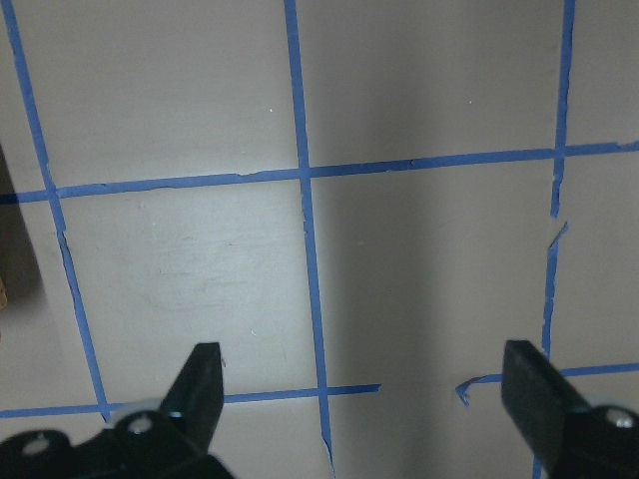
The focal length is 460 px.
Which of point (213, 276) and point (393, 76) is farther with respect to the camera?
point (213, 276)

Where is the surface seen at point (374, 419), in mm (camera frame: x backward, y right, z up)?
(-489, 56, -188)

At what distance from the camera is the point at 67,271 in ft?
1.465

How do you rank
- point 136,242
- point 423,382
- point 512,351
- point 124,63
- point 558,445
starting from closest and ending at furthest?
point 558,445 < point 512,351 < point 124,63 < point 136,242 < point 423,382

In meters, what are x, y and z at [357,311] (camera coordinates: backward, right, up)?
(-0.461, 0.036, -0.070)

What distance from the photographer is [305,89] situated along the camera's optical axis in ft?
1.351

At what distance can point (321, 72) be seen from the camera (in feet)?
1.341

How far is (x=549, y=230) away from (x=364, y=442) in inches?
11.38

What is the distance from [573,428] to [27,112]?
47.0 centimetres

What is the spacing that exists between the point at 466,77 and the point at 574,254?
202mm

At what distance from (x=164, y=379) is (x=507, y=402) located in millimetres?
415

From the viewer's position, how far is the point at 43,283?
17.68 inches

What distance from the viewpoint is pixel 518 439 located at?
0.496 meters

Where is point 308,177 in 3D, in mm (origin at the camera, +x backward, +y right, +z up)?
(-430, -13, 60)

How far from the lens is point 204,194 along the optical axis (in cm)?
43.2

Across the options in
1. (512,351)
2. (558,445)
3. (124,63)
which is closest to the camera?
(558,445)

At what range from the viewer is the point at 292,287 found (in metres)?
0.455

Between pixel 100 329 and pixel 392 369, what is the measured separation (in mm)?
297

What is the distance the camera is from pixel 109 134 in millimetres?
417

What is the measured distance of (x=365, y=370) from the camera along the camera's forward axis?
476 mm

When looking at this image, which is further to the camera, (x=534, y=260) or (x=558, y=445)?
(x=534, y=260)

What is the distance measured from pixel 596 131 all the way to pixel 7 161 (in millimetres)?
540

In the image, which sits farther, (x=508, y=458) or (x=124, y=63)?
(x=508, y=458)
